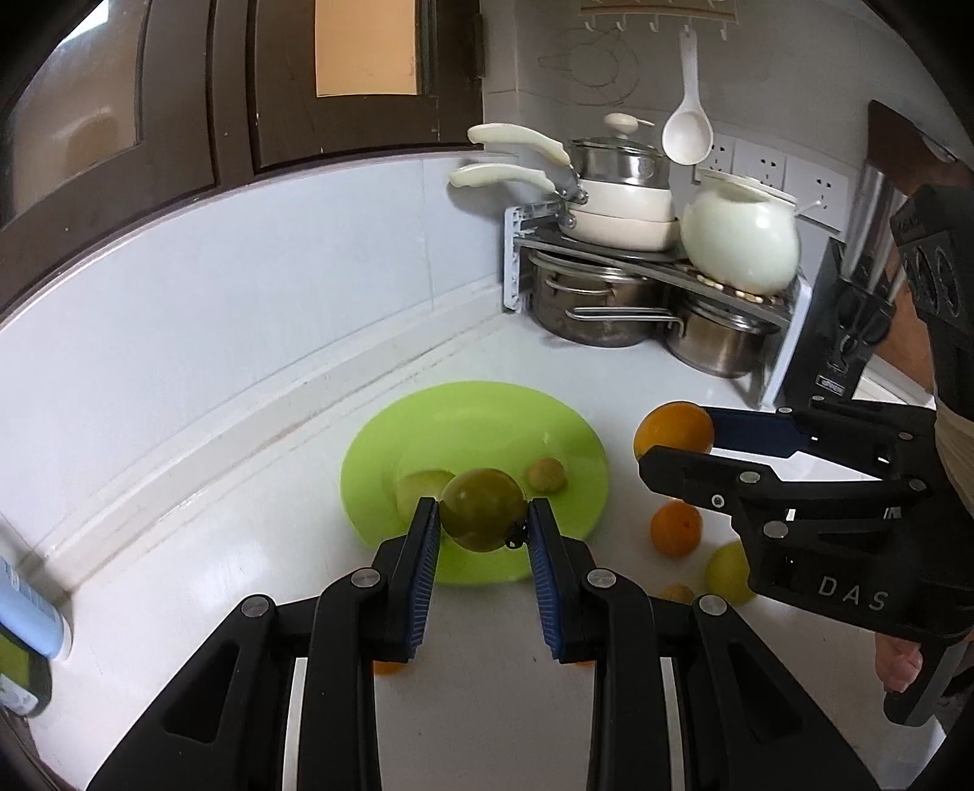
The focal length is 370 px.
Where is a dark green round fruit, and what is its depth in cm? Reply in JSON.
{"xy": [483, 508], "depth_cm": 11.0}
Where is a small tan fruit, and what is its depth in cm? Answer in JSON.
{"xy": [546, 475], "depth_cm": 28.1}
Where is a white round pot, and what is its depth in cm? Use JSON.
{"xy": [739, 238], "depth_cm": 29.0}
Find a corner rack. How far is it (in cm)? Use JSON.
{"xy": [644, 256], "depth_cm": 39.4}
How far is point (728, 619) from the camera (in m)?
0.057
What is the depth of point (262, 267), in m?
0.282
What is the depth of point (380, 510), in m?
0.270
